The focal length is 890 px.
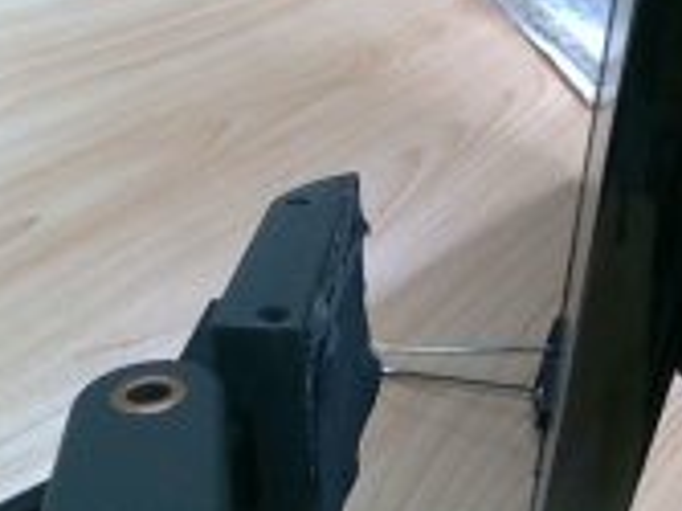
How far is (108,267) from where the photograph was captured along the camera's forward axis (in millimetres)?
336

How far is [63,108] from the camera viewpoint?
15.01 inches

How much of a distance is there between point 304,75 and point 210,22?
5.5cm

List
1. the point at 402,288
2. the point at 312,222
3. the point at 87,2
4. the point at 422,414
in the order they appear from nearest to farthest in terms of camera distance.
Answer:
1. the point at 312,222
2. the point at 422,414
3. the point at 402,288
4. the point at 87,2

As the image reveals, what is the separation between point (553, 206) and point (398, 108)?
0.091m

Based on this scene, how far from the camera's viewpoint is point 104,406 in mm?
73

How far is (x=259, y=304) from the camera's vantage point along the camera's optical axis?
0.271ft

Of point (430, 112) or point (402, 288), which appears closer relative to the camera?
point (402, 288)

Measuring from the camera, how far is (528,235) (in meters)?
0.406

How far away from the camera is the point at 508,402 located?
342 millimetres

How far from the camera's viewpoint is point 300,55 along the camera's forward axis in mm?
447

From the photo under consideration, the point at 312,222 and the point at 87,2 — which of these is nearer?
the point at 312,222

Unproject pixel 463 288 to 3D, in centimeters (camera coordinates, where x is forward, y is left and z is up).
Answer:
(37.4, -5.3, -1.4)

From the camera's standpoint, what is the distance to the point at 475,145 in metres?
0.438

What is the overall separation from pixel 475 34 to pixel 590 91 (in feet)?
0.241

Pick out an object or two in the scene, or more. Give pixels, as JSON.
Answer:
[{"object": "thin wire stand", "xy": [459, 365]}]

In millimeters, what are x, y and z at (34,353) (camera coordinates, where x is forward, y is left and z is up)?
(307, 100, -32)

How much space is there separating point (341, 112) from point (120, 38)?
0.348 feet
